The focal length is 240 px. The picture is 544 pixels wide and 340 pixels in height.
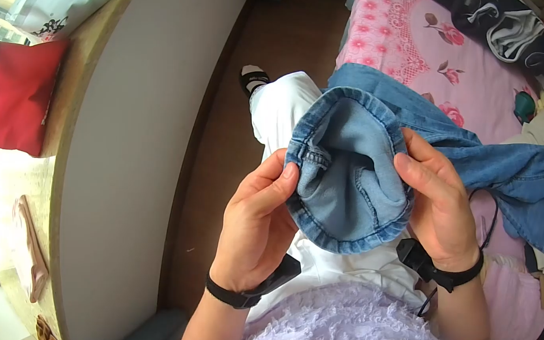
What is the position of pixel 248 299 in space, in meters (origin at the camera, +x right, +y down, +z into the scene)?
(-0.026, 0.135, 0.229)

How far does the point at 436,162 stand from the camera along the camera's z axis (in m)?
0.19

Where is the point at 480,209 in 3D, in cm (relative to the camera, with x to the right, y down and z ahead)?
(48.5, 7.0, 40.8)

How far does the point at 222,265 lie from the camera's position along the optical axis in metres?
0.21

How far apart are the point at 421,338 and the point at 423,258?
9.3 centimetres

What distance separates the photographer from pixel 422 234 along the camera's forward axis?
209 mm

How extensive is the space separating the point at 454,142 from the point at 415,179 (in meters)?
0.35

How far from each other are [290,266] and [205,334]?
0.14 m

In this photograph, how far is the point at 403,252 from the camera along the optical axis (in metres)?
0.26

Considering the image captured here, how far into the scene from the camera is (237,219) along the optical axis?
0.21m

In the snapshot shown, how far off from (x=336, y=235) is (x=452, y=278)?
0.14 metres

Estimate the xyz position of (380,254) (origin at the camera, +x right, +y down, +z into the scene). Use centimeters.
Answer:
(16.5, 12.3, 32.4)

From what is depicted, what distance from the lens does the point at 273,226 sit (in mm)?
240

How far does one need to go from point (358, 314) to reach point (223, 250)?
0.18 m

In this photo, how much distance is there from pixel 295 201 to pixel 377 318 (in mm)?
178

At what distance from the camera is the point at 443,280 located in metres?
0.19

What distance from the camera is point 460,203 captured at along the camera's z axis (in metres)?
0.15

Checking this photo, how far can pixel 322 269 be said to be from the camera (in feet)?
1.20
